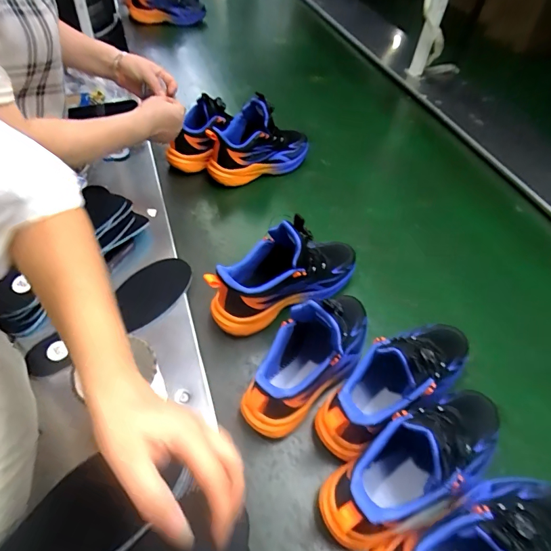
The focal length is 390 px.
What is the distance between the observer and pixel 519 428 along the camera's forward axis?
0.535m

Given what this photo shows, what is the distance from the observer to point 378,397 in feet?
1.726

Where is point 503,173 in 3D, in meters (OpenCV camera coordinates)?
(0.548, -0.245, 0.929)

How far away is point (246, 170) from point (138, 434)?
25.60 inches

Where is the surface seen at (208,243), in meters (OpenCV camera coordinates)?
(-0.127, -0.061, 0.730)

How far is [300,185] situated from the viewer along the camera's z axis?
856 millimetres

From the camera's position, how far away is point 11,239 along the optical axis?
1.025ft

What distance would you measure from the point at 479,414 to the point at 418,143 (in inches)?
31.15

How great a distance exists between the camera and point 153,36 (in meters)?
1.469

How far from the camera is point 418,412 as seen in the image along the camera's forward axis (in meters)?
0.440

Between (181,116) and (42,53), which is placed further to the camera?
(181,116)

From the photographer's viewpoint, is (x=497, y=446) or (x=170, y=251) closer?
(x=497, y=446)

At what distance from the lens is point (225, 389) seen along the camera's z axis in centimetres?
53.5

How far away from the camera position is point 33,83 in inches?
21.76

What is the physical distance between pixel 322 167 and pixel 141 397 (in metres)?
0.766

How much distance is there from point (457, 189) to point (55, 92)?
0.818m

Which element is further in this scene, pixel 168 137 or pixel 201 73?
pixel 201 73

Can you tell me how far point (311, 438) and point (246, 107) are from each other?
0.648 metres

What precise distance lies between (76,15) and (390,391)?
41.53 inches

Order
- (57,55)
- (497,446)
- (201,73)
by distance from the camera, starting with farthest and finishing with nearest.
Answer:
(201,73) → (57,55) → (497,446)

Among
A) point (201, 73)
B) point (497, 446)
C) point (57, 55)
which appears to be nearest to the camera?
point (497, 446)

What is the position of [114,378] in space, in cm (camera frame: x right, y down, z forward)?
(-11.4, 7.3, 27.3)

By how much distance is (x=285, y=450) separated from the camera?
0.493 m
